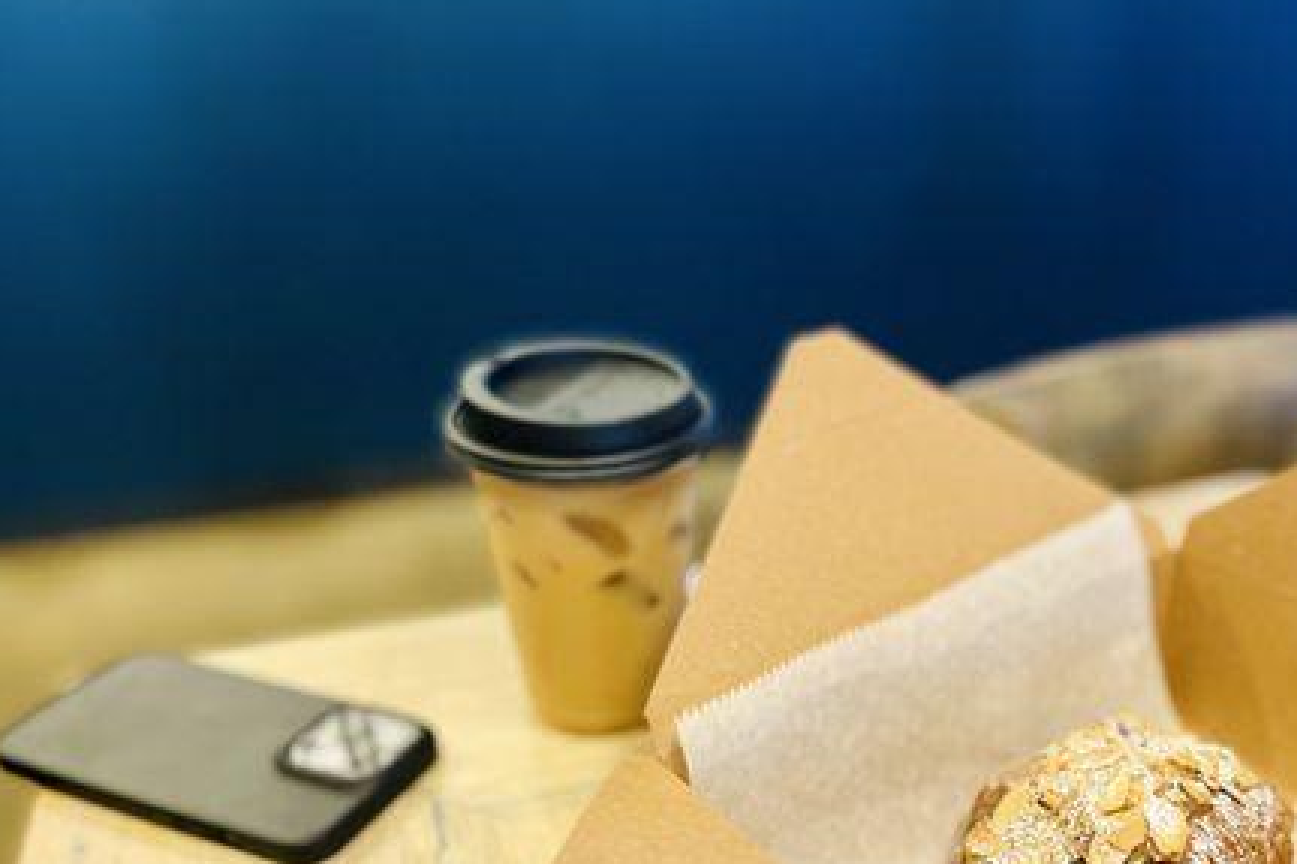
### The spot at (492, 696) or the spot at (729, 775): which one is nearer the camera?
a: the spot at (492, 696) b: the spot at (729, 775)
b: the spot at (729, 775)

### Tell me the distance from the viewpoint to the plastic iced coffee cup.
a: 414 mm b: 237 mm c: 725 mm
c: 725 mm

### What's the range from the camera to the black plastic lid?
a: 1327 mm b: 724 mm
b: 724 mm

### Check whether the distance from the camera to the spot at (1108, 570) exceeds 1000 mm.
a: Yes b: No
b: No

